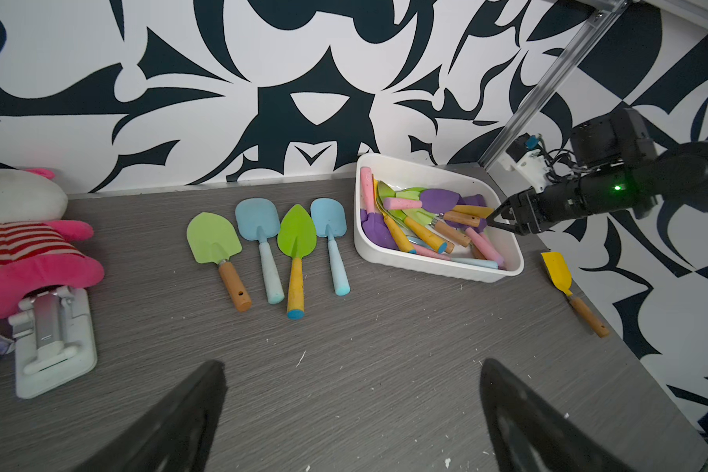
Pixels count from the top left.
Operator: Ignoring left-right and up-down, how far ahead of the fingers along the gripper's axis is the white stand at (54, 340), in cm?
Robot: Looks like 15.7 cm.
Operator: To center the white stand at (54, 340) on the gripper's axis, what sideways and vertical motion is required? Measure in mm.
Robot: Aligning the claw with the white stand at (54, 340) in gripper coordinates takes 341 mm to the left and 161 mm down.
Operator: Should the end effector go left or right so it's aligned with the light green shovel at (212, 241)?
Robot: The light green shovel at (212, 241)? left.
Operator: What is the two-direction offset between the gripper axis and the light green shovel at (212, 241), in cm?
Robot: It's 22.8 cm to the left and 13.6 cm down.
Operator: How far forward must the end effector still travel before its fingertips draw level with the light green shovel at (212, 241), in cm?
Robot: 33.0 cm or so.
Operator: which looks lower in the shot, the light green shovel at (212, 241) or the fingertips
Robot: The fingertips are lower in the shot.
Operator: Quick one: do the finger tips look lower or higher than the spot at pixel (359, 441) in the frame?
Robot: The finger tips are higher in the frame.
